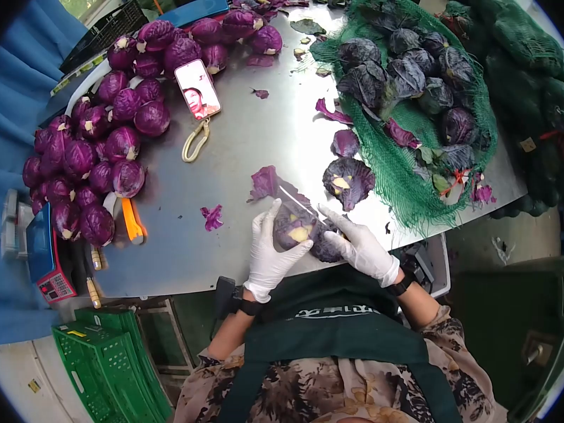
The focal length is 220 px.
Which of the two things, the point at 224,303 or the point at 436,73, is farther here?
the point at 436,73

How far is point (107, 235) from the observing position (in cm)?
39.5

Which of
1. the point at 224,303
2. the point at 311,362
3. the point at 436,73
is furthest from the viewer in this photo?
the point at 436,73

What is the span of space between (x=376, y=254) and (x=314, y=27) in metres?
0.71

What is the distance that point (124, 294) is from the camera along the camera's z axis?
1.396ft

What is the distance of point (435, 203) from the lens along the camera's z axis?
399mm

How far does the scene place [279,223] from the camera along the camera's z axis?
0.36m

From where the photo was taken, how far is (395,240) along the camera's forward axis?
428 mm

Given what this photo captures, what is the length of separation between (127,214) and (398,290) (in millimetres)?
607

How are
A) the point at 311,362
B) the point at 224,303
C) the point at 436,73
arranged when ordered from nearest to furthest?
the point at 311,362, the point at 224,303, the point at 436,73

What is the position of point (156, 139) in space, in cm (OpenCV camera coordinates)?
(-34.1, -19.5, 49.2)

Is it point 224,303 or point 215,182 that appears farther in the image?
point 215,182

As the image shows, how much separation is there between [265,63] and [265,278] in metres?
0.56

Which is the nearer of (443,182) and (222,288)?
(222,288)

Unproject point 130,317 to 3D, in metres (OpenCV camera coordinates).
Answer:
(-0.644, 0.448, 0.667)

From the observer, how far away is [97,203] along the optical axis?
1.304 feet

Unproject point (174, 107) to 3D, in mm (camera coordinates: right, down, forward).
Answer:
(-312, -302, 521)

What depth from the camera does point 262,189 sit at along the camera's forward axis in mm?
447

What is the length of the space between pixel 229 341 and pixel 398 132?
0.58 m

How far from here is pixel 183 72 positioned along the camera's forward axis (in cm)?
40.4

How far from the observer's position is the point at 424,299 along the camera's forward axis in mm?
290

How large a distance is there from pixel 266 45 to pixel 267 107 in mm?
201

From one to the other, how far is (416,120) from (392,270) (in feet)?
1.33
